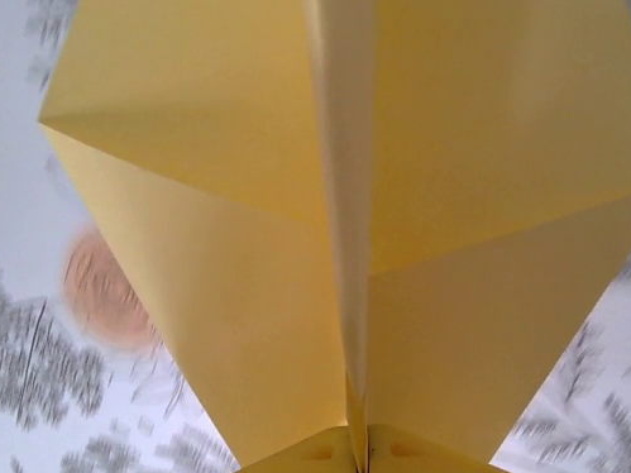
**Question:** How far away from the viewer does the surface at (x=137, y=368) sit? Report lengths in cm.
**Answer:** 16.2 centimetres or so.

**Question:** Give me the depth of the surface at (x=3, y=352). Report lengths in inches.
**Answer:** The camera is 6.9 inches from the surface at (x=3, y=352).

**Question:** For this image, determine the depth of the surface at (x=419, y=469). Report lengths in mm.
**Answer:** The surface at (x=419, y=469) sits about 69 millimetres away.

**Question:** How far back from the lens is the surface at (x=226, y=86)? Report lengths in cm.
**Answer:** The depth is 8.3 centimetres.

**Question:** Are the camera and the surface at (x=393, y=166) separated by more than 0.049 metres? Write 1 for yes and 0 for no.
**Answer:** 1

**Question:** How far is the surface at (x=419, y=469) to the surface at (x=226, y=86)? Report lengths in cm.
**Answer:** 6.7 centimetres or so.

